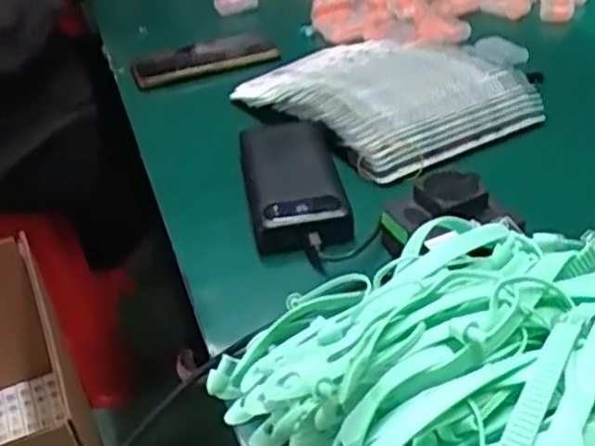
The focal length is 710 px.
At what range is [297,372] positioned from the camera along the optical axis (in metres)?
0.363

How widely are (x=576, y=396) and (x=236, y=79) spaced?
540 millimetres

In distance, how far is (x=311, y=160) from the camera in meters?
0.550

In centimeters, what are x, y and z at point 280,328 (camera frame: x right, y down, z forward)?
(-1.0, 6.4, 43.2)

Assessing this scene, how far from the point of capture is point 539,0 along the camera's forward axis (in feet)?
2.720

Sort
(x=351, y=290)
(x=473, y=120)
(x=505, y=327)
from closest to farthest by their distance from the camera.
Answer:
(x=505, y=327), (x=351, y=290), (x=473, y=120)

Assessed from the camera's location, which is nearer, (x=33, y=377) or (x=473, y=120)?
(x=473, y=120)

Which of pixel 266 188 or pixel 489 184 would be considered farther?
pixel 489 184

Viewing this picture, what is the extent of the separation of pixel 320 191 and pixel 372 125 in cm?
8.8

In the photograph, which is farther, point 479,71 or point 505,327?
point 479,71

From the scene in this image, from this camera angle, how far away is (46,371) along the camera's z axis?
3.483ft

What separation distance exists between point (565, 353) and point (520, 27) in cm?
57.9

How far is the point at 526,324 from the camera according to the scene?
1.111ft

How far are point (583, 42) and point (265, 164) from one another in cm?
42.8

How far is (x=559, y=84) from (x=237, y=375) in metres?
0.450

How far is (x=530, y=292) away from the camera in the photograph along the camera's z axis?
0.343m

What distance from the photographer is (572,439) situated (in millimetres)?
285

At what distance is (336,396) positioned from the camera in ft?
1.111

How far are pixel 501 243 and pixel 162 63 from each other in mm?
434

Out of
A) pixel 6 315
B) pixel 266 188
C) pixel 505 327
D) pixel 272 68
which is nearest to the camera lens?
pixel 505 327

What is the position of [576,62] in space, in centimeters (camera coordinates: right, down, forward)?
(28.9, -16.6, 72.9)

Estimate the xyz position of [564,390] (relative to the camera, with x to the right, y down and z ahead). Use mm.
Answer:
(114, 71, 300)

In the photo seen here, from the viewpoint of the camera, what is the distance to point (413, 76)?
23.58 inches
